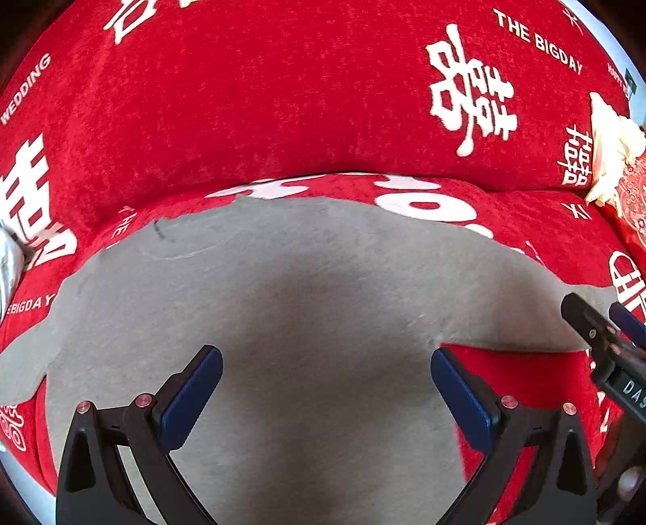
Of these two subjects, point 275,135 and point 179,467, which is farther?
point 275,135

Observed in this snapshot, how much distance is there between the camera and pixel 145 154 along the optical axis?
23.2cm

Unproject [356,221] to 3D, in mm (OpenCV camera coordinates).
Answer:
(32, -56, 252)

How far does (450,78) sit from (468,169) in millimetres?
148

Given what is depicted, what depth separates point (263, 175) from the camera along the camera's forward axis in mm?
312

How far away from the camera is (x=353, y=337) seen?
0.18m

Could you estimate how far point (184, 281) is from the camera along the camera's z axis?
214 mm

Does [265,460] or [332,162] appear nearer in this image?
[265,460]

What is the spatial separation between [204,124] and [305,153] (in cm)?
13.2

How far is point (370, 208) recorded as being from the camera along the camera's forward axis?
0.868 ft

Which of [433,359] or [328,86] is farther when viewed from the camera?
[328,86]

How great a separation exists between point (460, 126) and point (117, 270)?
0.48m

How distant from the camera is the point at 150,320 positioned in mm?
187

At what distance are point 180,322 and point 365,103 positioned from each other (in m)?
0.30

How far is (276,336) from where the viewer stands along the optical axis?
180 mm

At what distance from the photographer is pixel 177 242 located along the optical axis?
252 millimetres

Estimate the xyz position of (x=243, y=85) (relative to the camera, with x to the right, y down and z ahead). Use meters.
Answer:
(-0.092, -0.213, 0.209)
